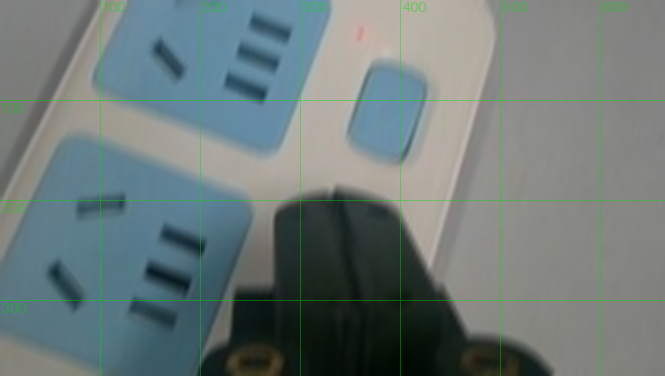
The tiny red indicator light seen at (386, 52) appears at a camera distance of 0.130 m.
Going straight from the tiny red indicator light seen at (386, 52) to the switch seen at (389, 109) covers 0.011 m.
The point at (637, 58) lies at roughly 0.176 m from the camera.
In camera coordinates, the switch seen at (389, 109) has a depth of 0.126 m.
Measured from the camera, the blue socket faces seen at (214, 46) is 0.123 m away.
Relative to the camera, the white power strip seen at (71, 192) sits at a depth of 0.110 m.
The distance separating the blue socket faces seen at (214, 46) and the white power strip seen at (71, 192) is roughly 0.036 m.
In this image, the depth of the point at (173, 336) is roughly 0.107 m.
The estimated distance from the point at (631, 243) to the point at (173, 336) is 0.107 m.
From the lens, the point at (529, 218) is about 0.158 m away.
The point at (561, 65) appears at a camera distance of 0.172 m.
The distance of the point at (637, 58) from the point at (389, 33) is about 0.078 m.
